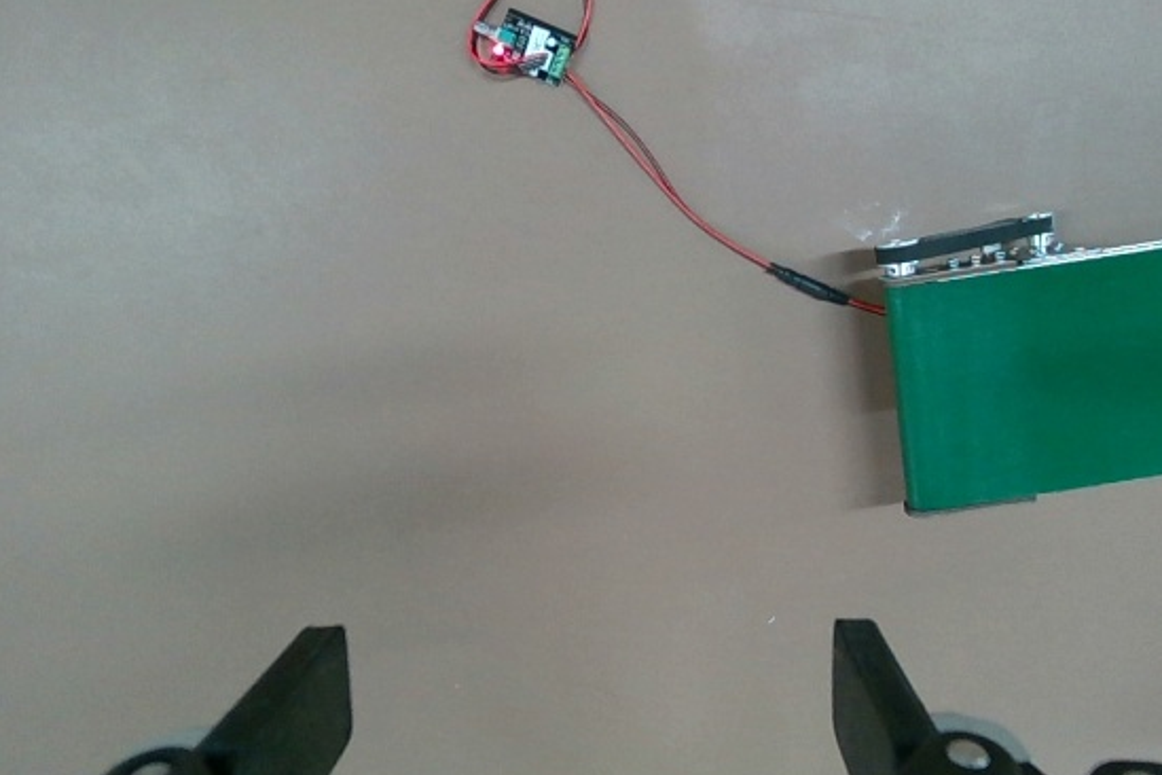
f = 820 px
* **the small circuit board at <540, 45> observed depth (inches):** 21.2
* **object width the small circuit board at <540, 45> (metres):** 0.035
